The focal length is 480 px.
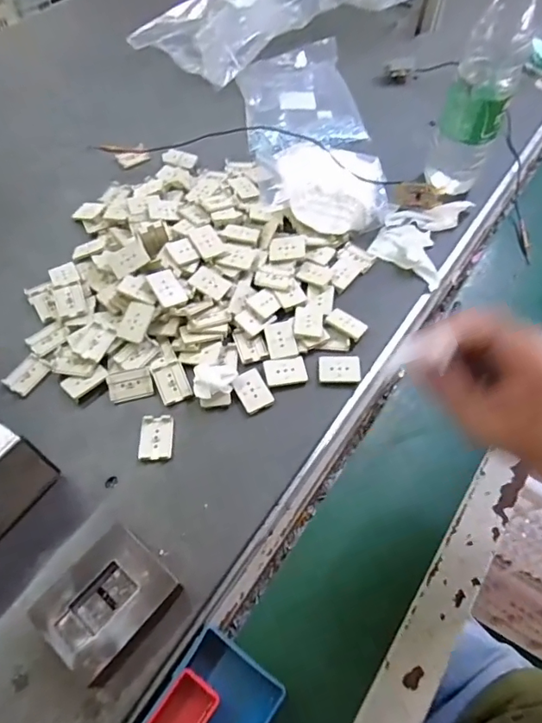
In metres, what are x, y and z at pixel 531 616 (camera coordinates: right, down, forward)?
(0.455, 0.446, 0.844)

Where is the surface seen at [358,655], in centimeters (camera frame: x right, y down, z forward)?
(8.2, 27.6, 45.2)

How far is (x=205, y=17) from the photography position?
2.262 ft

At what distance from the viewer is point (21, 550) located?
14.58 inches

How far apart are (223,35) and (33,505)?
65.9 centimetres

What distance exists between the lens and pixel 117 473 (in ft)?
1.310

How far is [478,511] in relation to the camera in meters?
0.417

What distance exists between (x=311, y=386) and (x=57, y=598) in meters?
0.255

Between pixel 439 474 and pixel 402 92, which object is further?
pixel 402 92

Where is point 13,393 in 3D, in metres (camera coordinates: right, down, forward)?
(-0.232, 0.029, 0.434)

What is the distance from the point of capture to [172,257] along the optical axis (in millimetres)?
477

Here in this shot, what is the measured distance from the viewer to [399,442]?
0.479 meters

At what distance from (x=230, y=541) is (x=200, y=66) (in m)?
0.640

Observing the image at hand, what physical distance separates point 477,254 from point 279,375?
313mm

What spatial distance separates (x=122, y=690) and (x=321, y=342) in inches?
12.29

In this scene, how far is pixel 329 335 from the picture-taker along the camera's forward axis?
466 millimetres

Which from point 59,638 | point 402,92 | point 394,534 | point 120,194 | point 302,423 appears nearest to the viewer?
point 59,638

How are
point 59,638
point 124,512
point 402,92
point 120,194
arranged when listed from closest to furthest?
point 59,638 < point 124,512 < point 120,194 < point 402,92

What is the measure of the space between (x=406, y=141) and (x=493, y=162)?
172 millimetres

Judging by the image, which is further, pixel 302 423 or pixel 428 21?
pixel 428 21

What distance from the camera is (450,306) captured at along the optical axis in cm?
53.6

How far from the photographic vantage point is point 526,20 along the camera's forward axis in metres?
0.431

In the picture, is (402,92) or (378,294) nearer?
(378,294)
